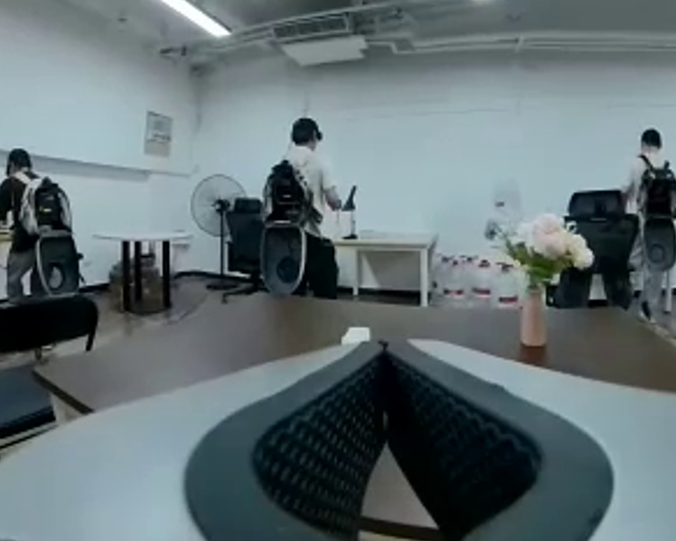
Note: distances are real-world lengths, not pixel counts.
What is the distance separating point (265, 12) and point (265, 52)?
68.0 cm

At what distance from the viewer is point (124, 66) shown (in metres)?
3.29

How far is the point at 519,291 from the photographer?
9.464 ft

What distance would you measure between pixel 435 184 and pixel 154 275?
3.29 meters

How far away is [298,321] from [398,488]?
2.029ft

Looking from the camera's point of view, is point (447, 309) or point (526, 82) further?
point (526, 82)

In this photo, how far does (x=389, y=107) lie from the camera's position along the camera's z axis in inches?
141.47

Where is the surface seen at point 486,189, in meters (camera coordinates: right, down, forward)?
(1.538, -0.794, 3.358)

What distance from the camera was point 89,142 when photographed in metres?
3.20

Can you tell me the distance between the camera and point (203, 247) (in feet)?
15.46

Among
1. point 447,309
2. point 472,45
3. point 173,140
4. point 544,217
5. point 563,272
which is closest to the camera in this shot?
point 544,217

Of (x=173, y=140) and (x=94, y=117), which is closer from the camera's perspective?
(x=94, y=117)

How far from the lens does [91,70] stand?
2.95 meters

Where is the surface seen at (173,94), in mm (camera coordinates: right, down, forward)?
(-2247, -2196, 4044)

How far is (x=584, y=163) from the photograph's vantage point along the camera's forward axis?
2.96m

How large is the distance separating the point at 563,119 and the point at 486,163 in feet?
3.17

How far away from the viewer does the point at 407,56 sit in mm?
3413

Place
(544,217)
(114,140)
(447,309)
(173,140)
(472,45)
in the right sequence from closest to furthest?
(544,217), (447,309), (472,45), (114,140), (173,140)

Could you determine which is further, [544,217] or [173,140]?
[173,140]

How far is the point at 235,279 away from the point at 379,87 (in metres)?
3.00

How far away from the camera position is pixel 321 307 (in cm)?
111.7

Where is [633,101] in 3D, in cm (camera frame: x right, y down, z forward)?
(312.9, -161.1, 264.1)

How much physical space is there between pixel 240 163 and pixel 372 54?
2192 mm
